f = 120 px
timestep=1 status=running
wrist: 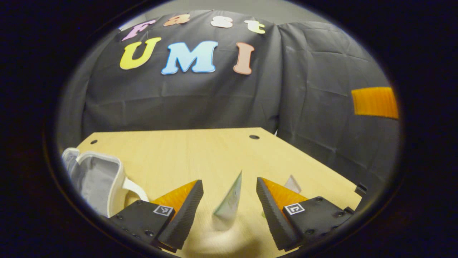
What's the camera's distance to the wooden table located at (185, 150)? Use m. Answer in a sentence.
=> The wooden table located at (185, 150) sits 0.415 m from the camera.
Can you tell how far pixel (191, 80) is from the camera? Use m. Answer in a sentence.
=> In this image, the depth of pixel (191, 80) is roughly 0.736 m.
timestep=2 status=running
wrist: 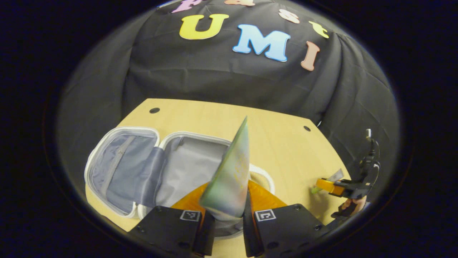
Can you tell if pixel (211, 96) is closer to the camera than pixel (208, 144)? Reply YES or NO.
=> NO
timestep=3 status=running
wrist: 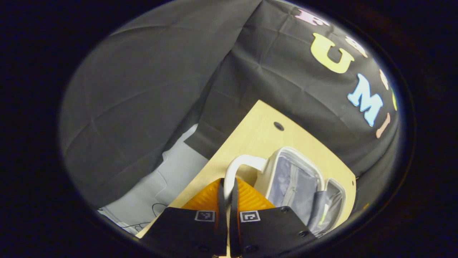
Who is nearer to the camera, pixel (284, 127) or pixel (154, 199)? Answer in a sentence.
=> Between pixel (154, 199) and pixel (284, 127), the nearer to the camera turns out to be pixel (284, 127).
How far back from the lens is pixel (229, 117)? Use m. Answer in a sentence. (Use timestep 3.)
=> In camera coordinates, pixel (229, 117) has a depth of 1.124 m.
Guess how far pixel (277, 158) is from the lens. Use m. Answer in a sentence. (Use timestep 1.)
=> In camera coordinates, pixel (277, 158) has a depth of 0.407 m.
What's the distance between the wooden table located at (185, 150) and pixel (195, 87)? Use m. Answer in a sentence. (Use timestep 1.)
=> The wooden table located at (185, 150) and pixel (195, 87) sit about 0.586 m from each other.
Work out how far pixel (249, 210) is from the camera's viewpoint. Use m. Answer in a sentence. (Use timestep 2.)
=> Measured from the camera, pixel (249, 210) is 0.072 m away.
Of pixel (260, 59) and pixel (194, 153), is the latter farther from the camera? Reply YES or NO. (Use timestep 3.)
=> YES
